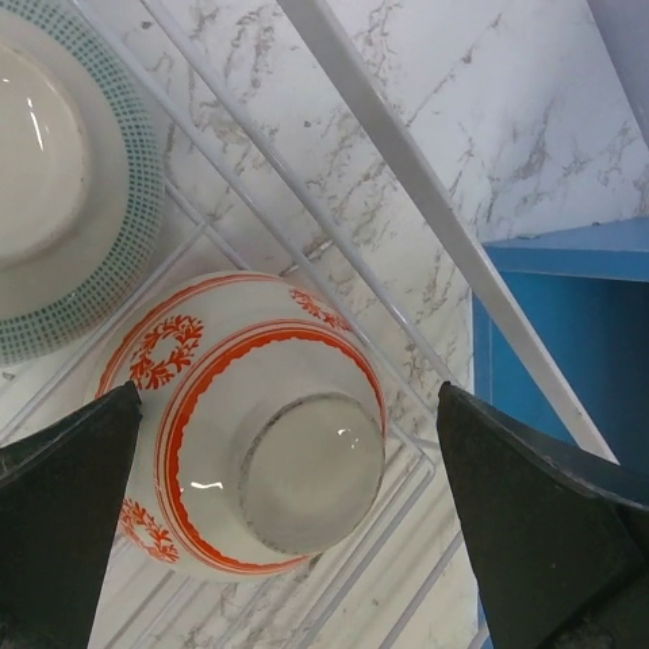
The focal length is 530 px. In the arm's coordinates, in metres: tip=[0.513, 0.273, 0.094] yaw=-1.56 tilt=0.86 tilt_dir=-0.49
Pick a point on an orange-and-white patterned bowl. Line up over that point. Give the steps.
Orange-and-white patterned bowl: pixel (258, 469)
Going straight down, the gripper lands at: (287, 399)
Error right in the image ≈ -0.017 m
Error up in the image ≈ -0.011 m
Image right, in the arm's axes = (cos(yaw), sin(yaw)) = (cos(-1.56), sin(-1.56)) = (0.011, -1.000)
Image up, in the arm's axes = (-sin(yaw), cos(yaw)) = (1.000, 0.011)
Move = error right × image right + error up × image up = -0.017 × (0.011, -1.000) + (-0.011) × (1.000, 0.011) = (-0.011, 0.017) m
Goal = tip + move = (0.513, 0.273) + (-0.011, 0.017) = (0.502, 0.290) m
Length of the move = √((-0.011)² + 0.017²) = 0.02025 m
Lined up before moving (within 0.02 m)? 0.02025 ≥ 0.02, so no
